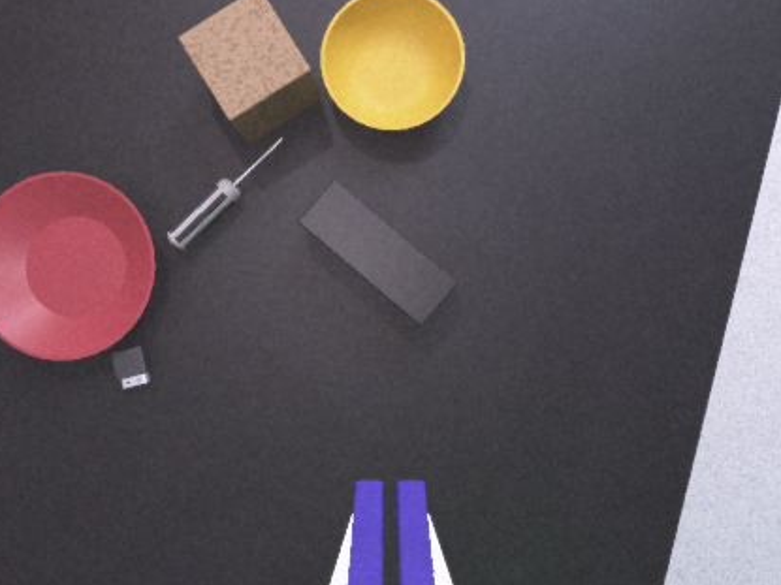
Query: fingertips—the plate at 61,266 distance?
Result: Looks like 16.4 inches.
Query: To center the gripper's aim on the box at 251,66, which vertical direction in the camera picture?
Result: Direction: up.
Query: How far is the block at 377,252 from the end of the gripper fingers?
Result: 10.8 inches from the fingertips.
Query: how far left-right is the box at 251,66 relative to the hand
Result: 4.1 inches left.
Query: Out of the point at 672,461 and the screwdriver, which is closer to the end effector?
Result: It's the screwdriver.
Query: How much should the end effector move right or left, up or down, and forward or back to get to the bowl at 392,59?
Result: Roughly 0.1 inches right, 5.2 inches up and 14.4 inches forward.
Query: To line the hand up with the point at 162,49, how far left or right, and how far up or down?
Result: 7.8 inches left and 5.6 inches up, then it's aligned.
